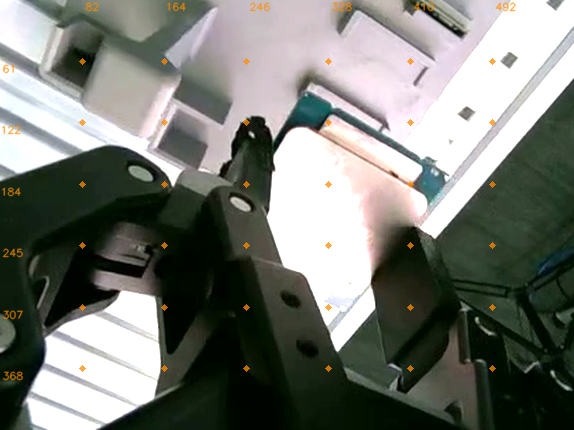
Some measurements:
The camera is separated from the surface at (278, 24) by 0.331 meters.
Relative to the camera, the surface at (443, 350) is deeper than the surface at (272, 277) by 0.033 meters.
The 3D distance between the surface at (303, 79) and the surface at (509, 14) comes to 0.126 meters.
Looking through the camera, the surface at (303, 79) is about 0.345 meters away.
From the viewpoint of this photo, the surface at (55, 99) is 0.363 meters away.
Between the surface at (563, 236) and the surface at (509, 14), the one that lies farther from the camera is the surface at (563, 236).
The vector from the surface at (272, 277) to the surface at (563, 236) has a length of 1.436 meters.
